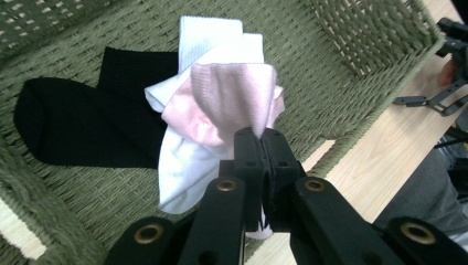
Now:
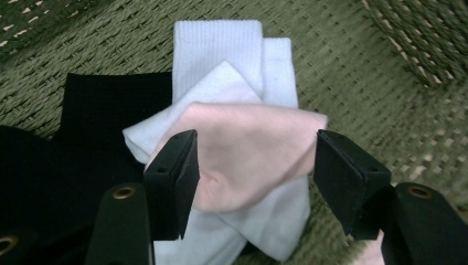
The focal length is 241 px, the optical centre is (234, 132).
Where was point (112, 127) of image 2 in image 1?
[134, 87]
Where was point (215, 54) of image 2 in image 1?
[209, 41]
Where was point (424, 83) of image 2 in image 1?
[355, 74]
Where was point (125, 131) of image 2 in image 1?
[146, 89]
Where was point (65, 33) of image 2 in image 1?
[100, 18]
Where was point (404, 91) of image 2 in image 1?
[341, 79]
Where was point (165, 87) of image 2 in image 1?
[172, 62]
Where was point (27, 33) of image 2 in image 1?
[73, 16]
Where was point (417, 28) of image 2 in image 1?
[348, 34]
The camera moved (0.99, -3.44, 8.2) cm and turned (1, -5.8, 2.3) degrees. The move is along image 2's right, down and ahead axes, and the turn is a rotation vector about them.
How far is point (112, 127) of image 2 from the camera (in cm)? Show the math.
In image 1: (134, 87)
Lens distortion: small
With the camera's turn undone = (134, 87) rotated by (-1, 5.8, -2.3) degrees = (160, 96)
Shift in x = 160 - 112 = 48 px
Pixels from centre = 160 - 234 = -74 px
Depth = (focal length * move right - pixels from centre * move ahead) / shift = (241 * 0.99 - (-74) * 8.2) / 48 = (238.59 - (-606.8)) / 48 = 845.39 / 48 = 17.6 cm
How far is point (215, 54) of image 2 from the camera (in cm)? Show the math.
In image 1: (209, 41)
Lens distortion: small
With the camera's turn undone = (209, 41) rotated by (-1, 5.8, -2.3) degrees = (230, 47)
Shift in x = 230 - 215 = 15 px
Pixels from centre = 230 - 234 = -4 px
Depth = (focal length * move right - pixels from centre * move ahead) / shift = (241 * 0.99 - (-4) * 8.2) / 15 = (238.59 - (-32.8)) / 15 = 271.39 / 15 = 18.1 cm
